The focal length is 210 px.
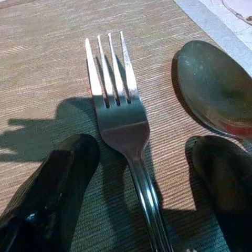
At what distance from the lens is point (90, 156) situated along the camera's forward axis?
3.78 inches

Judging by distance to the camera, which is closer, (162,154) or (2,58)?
(162,154)

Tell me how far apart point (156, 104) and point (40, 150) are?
6.7 cm

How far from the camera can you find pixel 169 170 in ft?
0.334

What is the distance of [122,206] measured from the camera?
9.5cm

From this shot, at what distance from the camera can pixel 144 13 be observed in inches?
6.64

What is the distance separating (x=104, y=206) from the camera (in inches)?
3.75

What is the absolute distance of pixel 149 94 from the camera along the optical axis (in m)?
0.125

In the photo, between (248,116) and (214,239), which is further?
(248,116)

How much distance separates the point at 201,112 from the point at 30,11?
16.4cm

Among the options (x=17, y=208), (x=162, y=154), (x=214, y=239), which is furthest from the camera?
(x=162, y=154)

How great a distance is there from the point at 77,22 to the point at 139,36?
0.053 meters

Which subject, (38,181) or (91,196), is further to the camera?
(91,196)

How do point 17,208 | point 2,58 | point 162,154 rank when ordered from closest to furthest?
point 17,208 → point 162,154 → point 2,58

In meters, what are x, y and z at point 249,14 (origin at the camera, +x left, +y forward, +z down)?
(-0.097, 0.165, -0.087)

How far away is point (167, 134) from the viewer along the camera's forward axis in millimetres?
112

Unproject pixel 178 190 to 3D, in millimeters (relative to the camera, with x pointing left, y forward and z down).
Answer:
(-24, 97, 29)

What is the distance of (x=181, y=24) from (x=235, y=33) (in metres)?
0.040

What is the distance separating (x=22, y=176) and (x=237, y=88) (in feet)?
0.404

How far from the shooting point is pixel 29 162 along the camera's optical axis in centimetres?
10.7

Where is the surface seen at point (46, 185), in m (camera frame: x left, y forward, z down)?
(0.024, 0.066, 0.018)

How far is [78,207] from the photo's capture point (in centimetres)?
8.3

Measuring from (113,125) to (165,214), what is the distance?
49mm
